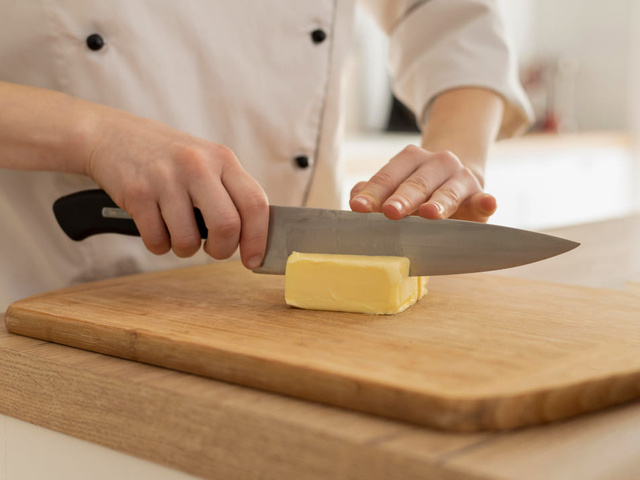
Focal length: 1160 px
Based on the photo, the length of the chef's knife is estimated at 13.0 inches.
The camera is separated from the chef's knife by 29.3 inches.
